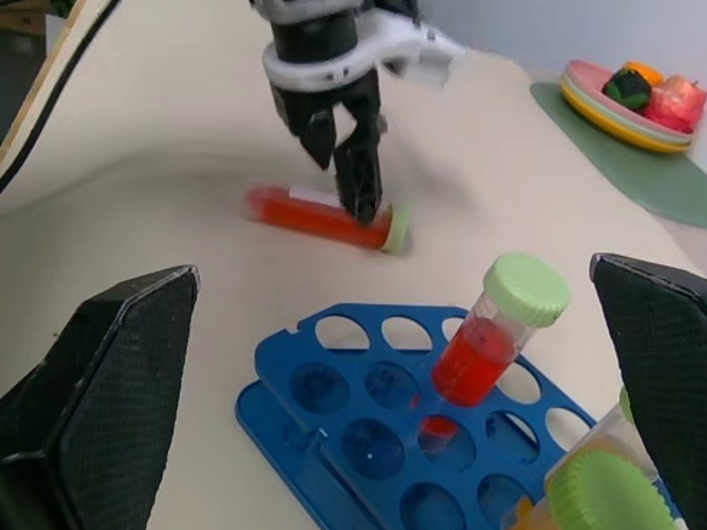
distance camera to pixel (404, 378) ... 0.277 meters
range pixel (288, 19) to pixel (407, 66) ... 0.093 meters
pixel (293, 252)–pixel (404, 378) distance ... 0.134 meters
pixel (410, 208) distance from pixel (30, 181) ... 0.267 meters
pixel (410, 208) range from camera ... 0.452 meters
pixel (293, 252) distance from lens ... 0.376 meters
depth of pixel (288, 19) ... 0.282 meters
